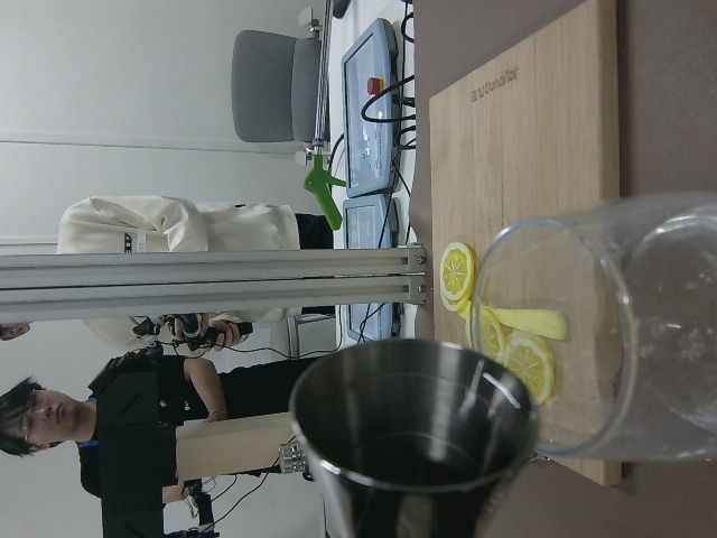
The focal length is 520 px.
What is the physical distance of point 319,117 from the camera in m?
1.108

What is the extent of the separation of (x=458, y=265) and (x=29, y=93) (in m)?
2.396

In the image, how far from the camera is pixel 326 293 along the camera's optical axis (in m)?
0.573

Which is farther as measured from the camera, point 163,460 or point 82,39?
point 82,39

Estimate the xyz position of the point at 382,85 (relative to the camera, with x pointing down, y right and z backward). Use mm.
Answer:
(-322, 41, -900)

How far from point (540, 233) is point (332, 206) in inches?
38.36

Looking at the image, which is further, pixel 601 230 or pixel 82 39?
pixel 82 39

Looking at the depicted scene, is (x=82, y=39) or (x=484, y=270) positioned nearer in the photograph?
(x=484, y=270)

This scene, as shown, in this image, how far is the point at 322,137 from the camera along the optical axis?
1.105 meters

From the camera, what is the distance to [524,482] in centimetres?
45.7

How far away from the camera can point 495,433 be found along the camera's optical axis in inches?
7.12

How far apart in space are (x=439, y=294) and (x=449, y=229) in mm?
72

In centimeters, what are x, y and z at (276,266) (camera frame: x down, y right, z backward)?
(-0.6, -8.8, -55.3)

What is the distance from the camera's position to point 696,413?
12.1 cm

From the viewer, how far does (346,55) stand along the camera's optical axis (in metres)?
1.065

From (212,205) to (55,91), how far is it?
127.3 cm

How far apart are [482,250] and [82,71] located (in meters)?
2.386

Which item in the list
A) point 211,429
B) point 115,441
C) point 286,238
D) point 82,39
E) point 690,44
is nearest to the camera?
point 690,44

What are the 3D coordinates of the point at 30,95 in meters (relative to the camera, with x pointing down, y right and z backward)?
(-0.753, -1.401, -2.213)

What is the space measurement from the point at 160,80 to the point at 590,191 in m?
2.422

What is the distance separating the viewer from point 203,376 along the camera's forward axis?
1.671 meters

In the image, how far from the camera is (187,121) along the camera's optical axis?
2409mm

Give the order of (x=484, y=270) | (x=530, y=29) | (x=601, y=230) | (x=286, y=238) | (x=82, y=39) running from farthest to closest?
(x=82, y=39) > (x=286, y=238) > (x=530, y=29) > (x=484, y=270) > (x=601, y=230)
